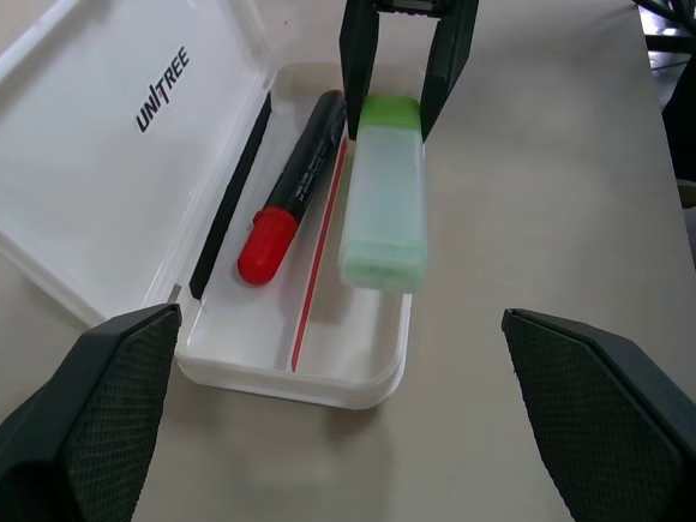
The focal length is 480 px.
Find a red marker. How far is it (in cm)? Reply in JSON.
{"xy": [276, 225], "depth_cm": 20.8}
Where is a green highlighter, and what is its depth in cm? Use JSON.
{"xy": [385, 252], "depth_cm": 14.6}
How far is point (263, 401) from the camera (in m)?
0.179
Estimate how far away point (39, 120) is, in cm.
14.8
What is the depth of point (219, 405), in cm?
17.9
